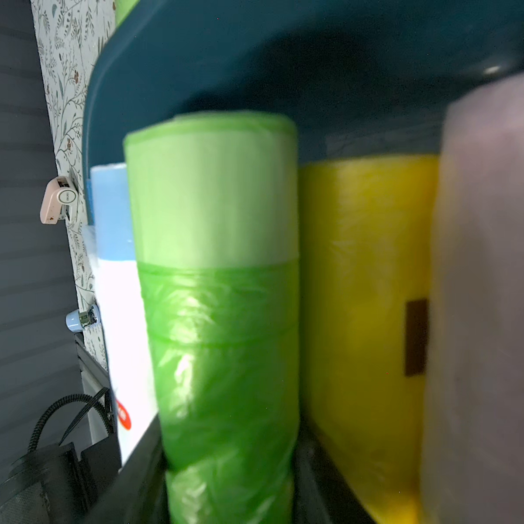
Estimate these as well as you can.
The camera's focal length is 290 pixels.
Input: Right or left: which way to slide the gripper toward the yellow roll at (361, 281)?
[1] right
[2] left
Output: [1]
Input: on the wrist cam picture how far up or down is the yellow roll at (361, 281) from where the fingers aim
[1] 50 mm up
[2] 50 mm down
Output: [1]
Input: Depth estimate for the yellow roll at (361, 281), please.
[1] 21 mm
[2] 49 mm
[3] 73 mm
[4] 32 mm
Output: [3]
